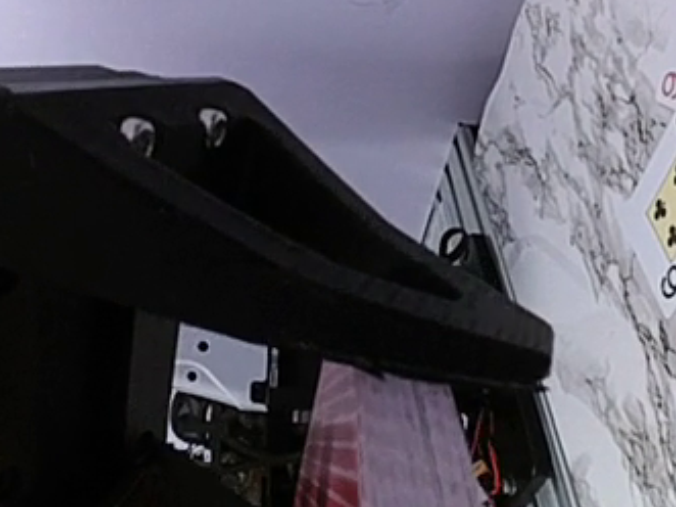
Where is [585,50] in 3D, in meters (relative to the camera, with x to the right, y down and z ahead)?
(0.134, -0.110, 0.355)

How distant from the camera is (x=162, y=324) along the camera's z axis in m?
0.14

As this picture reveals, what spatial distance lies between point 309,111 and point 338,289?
1.673 ft

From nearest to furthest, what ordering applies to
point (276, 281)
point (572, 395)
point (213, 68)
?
1. point (276, 281)
2. point (572, 395)
3. point (213, 68)

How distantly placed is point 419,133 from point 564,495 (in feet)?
1.13

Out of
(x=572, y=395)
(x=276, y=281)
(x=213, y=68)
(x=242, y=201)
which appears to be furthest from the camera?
(x=213, y=68)

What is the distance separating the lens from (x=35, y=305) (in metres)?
0.10

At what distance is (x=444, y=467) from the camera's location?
0.225ft

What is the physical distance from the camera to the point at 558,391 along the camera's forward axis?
359 mm

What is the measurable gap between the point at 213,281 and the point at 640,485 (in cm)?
25.4

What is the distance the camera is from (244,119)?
0.12 m

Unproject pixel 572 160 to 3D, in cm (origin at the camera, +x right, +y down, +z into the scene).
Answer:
(12.6, -4.9, 36.1)

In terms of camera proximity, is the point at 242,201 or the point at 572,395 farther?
the point at 572,395

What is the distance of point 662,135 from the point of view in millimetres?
275

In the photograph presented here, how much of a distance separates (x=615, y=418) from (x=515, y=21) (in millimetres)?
332

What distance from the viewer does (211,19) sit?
517mm

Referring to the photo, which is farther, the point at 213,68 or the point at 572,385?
the point at 213,68

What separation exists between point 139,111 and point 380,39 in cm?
45.9

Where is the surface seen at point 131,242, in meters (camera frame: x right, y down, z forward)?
(-0.025, -0.001, 0.082)

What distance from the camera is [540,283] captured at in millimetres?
393

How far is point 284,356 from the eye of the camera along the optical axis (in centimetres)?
38.8

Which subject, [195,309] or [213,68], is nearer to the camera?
[195,309]
